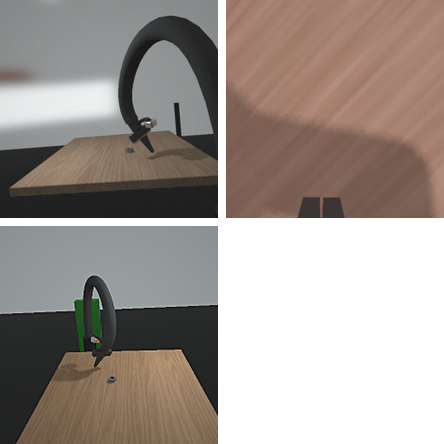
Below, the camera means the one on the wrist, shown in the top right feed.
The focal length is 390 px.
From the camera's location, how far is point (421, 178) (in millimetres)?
130

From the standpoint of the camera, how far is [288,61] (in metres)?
0.14

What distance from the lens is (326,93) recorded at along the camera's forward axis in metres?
0.14

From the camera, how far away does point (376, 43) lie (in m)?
0.13

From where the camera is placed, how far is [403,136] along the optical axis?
132 millimetres

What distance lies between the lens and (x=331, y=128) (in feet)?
0.46

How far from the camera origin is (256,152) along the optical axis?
148 mm
